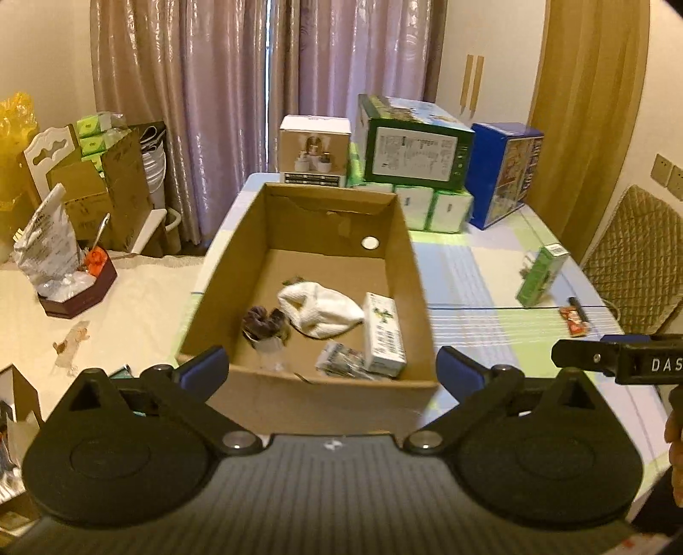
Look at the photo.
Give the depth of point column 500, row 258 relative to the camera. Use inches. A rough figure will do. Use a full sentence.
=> Point column 500, row 258 lies at roughly 24 inches from the camera.
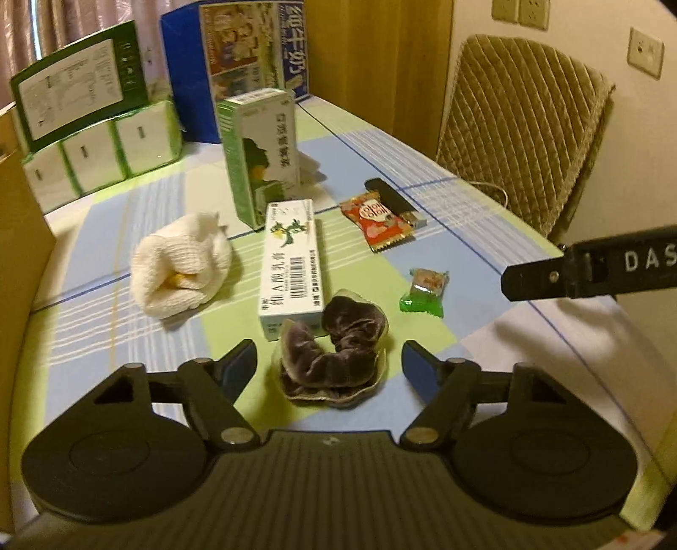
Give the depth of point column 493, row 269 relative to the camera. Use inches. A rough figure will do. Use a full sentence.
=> Point column 493, row 269 lies at roughly 9 inches from the camera.
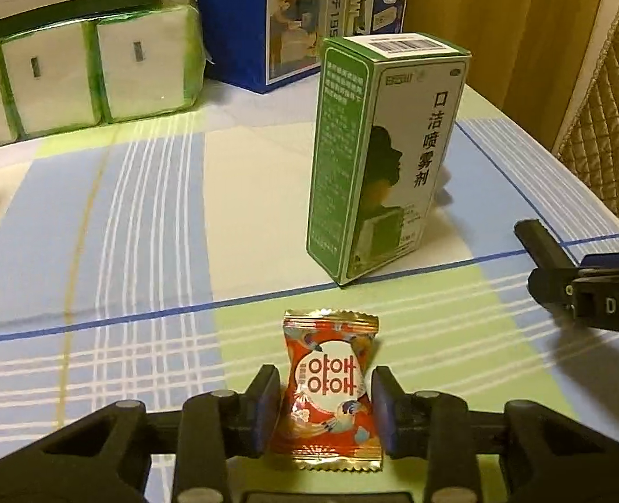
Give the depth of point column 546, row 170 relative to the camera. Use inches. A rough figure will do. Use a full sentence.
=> Point column 546, row 170 lies at roughly 13 inches from the camera.
